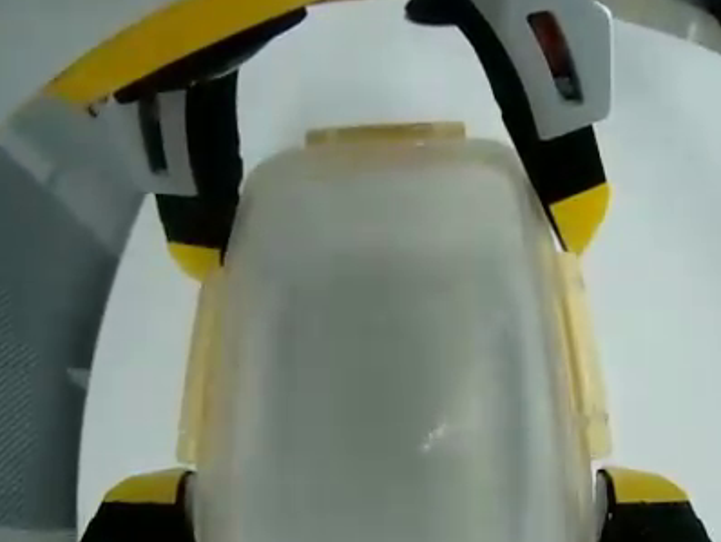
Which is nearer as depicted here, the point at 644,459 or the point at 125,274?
the point at 644,459

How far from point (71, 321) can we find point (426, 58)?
1.117 ft

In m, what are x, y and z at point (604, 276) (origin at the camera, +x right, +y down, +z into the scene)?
(0.130, 0.001, 0.176)

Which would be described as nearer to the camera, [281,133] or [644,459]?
[644,459]

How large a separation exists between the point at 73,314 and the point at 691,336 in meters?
0.380

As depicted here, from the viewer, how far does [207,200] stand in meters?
0.113

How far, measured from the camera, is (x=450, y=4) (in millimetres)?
65

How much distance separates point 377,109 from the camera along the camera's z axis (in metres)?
0.260

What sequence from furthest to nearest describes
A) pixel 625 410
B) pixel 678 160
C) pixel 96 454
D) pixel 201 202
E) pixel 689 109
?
pixel 689 109, pixel 678 160, pixel 96 454, pixel 625 410, pixel 201 202

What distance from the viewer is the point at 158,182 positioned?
0.347 ft

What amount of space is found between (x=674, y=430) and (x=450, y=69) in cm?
29.9

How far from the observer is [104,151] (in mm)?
234

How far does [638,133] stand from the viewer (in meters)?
0.228

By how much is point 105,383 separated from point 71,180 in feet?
0.472

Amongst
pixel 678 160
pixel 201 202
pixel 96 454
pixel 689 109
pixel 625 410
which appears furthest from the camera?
pixel 689 109

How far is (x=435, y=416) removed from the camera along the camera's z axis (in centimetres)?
14.3

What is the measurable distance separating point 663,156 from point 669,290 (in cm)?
12.3

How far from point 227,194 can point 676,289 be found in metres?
0.231

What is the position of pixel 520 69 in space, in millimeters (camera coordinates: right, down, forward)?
(35, -46, 73)

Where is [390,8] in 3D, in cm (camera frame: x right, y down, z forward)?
(2.7, -29.8, 36.1)

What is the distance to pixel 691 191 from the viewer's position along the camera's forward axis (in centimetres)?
19.7

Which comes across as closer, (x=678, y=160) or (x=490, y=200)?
(x=490, y=200)

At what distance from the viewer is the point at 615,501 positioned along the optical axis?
66 millimetres
